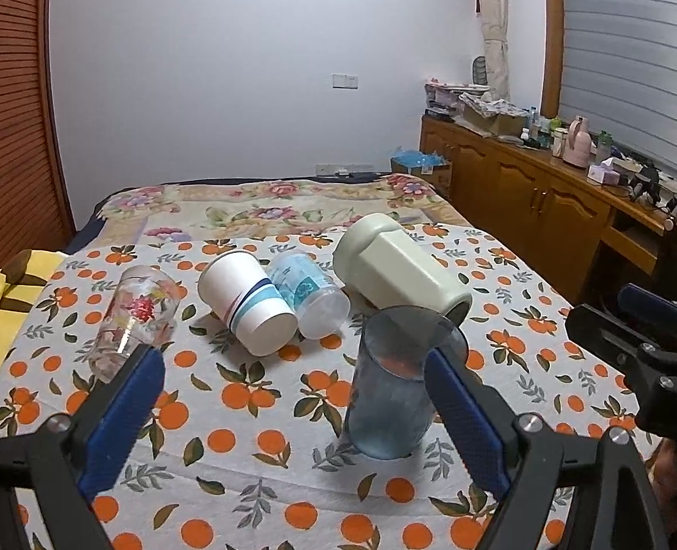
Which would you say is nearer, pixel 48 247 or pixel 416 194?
pixel 48 247

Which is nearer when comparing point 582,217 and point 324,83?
point 582,217

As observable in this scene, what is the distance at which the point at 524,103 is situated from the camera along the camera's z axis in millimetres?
1838

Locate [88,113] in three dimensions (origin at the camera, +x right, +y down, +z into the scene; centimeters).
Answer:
(-153.0, -99.9, 162.3)

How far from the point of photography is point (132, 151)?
6.112ft

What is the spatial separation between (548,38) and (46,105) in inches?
98.73

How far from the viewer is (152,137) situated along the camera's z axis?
1.87 metres

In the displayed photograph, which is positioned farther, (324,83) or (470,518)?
(324,83)

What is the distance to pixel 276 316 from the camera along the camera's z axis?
0.29 metres

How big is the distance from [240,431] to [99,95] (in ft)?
7.45

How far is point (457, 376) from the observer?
0.10 metres

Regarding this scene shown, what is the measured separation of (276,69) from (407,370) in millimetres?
2177

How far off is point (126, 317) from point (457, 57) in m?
2.70

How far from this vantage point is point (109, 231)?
962 millimetres

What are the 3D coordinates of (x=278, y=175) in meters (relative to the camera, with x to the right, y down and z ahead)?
(-0.394, -0.659, 2.268)

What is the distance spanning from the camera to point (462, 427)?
89 millimetres

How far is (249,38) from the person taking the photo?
172.2cm

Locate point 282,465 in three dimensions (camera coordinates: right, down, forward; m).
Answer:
(-0.036, 0.136, 0.224)

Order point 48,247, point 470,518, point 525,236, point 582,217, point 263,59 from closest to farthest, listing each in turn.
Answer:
1. point 470,518
2. point 48,247
3. point 582,217
4. point 525,236
5. point 263,59

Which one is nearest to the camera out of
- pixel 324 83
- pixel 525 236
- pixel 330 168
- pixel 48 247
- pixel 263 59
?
pixel 48 247

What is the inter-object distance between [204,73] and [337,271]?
1.99 m

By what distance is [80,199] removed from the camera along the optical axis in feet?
6.22

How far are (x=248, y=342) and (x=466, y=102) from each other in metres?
2.00
